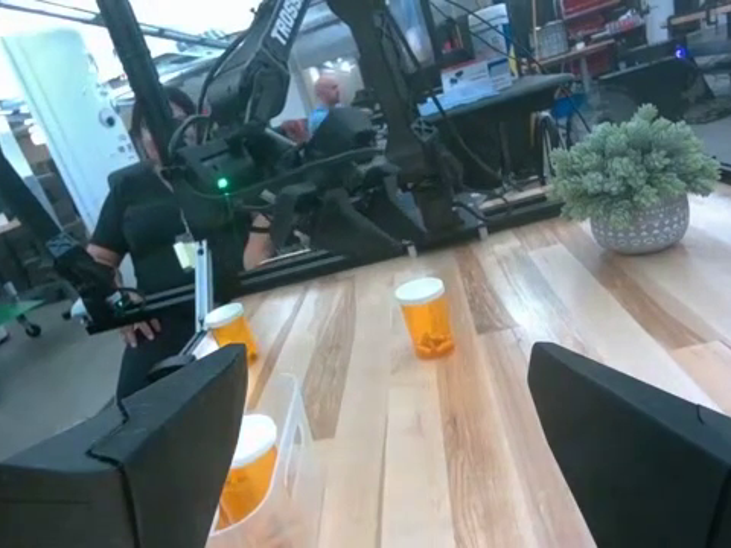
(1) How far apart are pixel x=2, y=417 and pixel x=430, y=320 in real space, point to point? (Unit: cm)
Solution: 317.1 cm
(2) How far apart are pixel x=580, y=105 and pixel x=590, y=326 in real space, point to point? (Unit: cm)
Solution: 444.8 cm
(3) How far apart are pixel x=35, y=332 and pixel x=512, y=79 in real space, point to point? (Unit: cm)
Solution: 426.4 cm
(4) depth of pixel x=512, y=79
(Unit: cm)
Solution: 134.2 cm
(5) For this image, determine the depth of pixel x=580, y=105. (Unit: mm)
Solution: 4302 mm
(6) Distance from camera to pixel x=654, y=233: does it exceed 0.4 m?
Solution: yes
